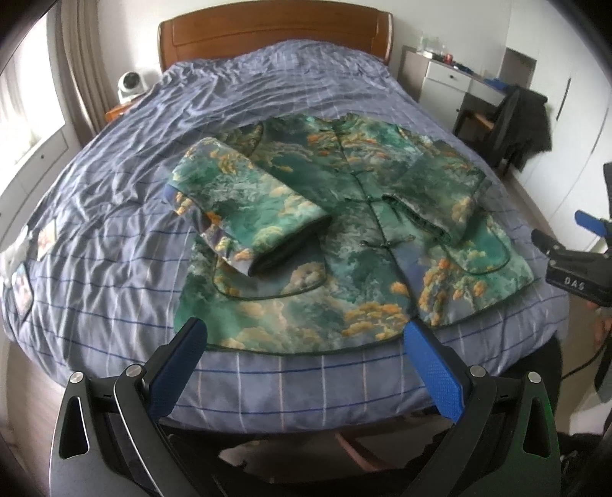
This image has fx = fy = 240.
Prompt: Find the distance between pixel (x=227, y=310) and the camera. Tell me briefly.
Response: 9.6 inches, roughly.

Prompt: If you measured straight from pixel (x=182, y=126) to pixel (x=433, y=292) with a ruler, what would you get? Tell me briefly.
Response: 31.3 inches or so.

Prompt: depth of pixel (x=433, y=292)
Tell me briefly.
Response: 10.2 inches.

